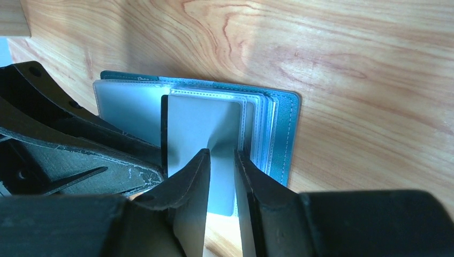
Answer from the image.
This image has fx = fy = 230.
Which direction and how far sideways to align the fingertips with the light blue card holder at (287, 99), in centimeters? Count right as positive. 4.3
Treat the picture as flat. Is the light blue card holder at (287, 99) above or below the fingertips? above
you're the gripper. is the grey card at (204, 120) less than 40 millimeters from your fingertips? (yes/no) yes
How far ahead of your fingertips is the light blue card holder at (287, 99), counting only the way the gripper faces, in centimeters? 1.7
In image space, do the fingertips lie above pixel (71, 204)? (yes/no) yes
